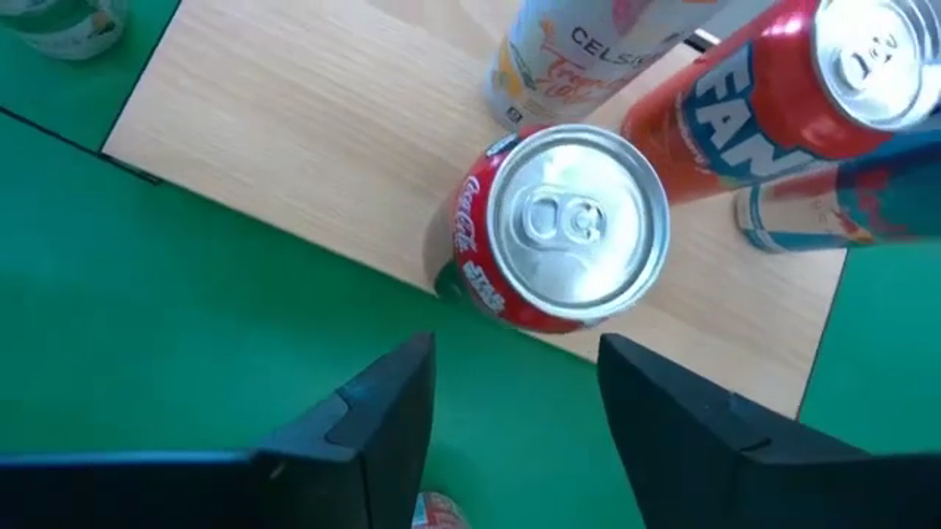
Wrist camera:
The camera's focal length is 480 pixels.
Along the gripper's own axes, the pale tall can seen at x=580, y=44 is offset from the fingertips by 2.6 centimetres right, 7.2 centimetres up and 8.3 centimetres forward.
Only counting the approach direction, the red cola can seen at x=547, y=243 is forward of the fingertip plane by 2.8 centimetres.
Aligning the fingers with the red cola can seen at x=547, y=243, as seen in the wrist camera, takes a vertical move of 1.8 centimetres up.
